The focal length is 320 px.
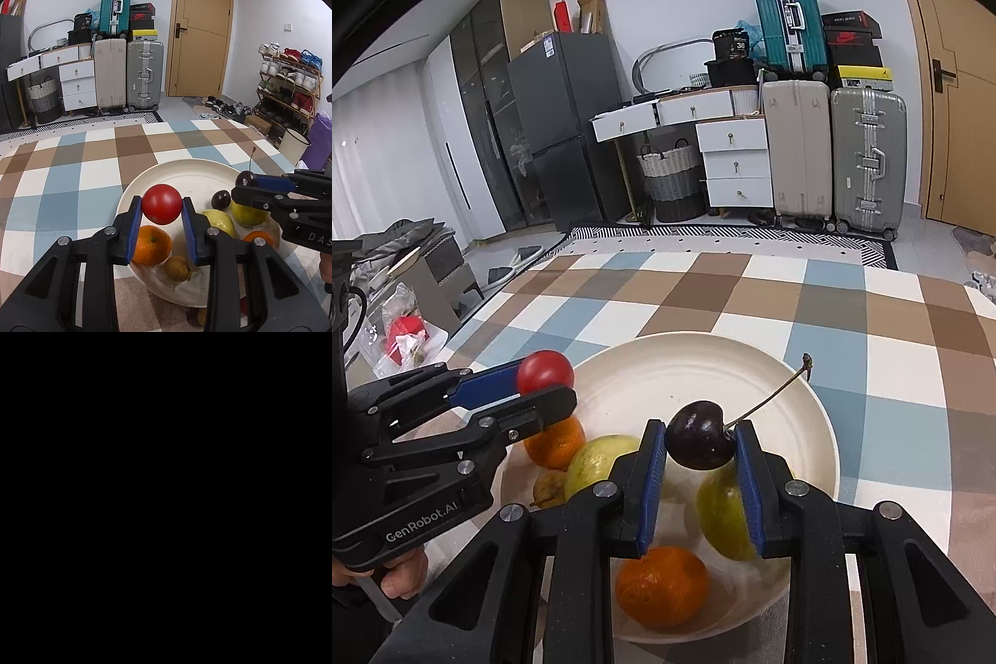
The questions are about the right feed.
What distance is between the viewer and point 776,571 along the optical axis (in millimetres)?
115

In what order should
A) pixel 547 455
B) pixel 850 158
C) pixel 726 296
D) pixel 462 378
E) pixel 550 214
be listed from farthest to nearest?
pixel 550 214 > pixel 850 158 > pixel 726 296 > pixel 547 455 > pixel 462 378

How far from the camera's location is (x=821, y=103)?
1.054 meters

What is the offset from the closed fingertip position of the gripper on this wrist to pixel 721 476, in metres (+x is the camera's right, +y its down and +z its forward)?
(0.010, 0.020, 0.003)

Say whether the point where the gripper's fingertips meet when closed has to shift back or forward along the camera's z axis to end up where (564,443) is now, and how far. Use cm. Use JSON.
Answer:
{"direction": "forward", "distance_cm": 6.2}

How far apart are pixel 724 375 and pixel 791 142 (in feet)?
5.128

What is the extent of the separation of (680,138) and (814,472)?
2.038 m

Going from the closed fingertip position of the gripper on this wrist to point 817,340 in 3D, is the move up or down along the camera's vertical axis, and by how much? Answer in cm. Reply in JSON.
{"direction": "up", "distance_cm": 3.9}

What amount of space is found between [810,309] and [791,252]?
49.57 inches

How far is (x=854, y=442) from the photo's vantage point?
16.8 centimetres

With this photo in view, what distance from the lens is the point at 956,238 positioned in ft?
3.954

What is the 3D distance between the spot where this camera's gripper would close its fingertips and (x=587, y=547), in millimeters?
78

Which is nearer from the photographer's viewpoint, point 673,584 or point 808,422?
point 673,584

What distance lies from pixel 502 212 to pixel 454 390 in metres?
3.248

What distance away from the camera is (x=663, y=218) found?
78.76 inches

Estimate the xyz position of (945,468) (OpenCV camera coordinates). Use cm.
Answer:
(18.2, 8.7, 12.7)

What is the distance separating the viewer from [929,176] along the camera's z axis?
125.6cm

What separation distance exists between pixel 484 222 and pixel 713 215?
2.617 metres

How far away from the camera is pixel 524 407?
12.9 cm

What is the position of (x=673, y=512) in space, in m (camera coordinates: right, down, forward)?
(0.003, 0.106, 0.164)

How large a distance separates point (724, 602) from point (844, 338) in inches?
8.82

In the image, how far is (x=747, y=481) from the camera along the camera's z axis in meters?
0.083

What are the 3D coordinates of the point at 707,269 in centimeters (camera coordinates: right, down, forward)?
(5.3, -7.8, 37.9)

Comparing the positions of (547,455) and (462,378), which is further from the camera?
(547,455)

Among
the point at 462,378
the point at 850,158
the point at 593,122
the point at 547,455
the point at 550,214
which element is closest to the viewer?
the point at 462,378

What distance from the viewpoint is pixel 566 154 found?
6.082 feet

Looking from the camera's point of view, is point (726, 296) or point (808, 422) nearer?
point (808, 422)
